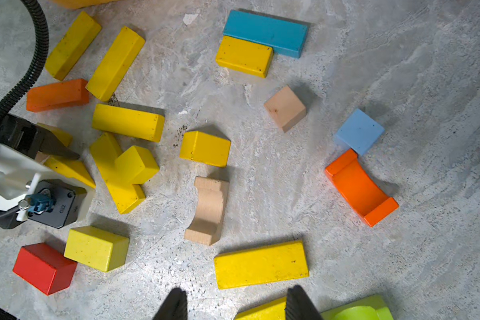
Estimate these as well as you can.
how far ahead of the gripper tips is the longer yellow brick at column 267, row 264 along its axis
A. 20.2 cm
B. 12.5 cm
B
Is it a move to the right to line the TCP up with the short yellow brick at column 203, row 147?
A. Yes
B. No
B
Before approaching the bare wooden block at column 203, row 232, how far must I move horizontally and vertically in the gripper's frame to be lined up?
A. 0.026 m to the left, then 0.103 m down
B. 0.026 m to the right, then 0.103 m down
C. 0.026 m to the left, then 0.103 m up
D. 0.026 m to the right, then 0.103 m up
A
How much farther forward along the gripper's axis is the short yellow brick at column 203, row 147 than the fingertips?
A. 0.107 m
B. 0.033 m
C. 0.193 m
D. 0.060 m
C
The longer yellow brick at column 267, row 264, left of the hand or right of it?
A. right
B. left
A
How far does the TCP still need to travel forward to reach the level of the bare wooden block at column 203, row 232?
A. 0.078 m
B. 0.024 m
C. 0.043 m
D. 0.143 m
D
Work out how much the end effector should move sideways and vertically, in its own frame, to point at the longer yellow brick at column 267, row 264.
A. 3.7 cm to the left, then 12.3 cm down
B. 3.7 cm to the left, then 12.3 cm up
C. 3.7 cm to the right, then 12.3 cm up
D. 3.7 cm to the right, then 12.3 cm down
D
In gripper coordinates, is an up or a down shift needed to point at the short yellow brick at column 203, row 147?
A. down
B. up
A
